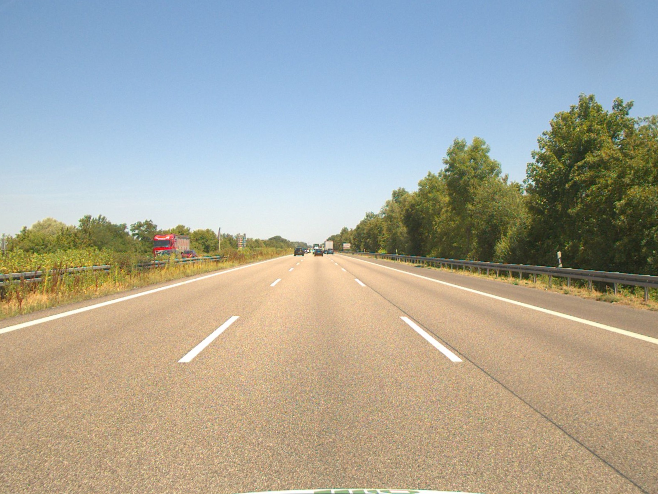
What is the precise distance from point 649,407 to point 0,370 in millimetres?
7336

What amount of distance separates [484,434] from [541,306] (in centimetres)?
1277

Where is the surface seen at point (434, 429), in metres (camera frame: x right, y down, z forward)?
(0.90, 1.48, 5.69)

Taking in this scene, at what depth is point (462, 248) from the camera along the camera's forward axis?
62.4 meters

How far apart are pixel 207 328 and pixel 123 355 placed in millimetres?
3224

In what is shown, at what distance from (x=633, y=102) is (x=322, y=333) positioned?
95.6 feet

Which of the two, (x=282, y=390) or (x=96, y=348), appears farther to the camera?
(x=96, y=348)

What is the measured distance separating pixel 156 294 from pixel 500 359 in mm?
14890

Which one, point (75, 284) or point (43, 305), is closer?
point (43, 305)

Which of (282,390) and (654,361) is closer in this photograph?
(282,390)

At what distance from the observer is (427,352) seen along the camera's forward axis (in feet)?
31.9

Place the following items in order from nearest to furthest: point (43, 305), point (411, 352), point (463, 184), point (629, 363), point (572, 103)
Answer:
point (629, 363) → point (411, 352) → point (43, 305) → point (572, 103) → point (463, 184)

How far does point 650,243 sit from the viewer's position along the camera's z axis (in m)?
24.9

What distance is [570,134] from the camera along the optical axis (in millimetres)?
33916

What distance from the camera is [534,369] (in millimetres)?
8370

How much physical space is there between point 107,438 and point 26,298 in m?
12.6

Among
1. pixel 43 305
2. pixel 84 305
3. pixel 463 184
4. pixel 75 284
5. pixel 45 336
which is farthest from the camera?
pixel 463 184

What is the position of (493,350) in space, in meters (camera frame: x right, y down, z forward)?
(2.48, 1.48, 10.02)

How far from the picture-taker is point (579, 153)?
112 ft

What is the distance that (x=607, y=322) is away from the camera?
13631mm

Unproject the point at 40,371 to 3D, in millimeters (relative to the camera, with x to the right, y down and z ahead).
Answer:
(-3524, 1448, 8138)

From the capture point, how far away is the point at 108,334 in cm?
1168

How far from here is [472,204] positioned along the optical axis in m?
53.3
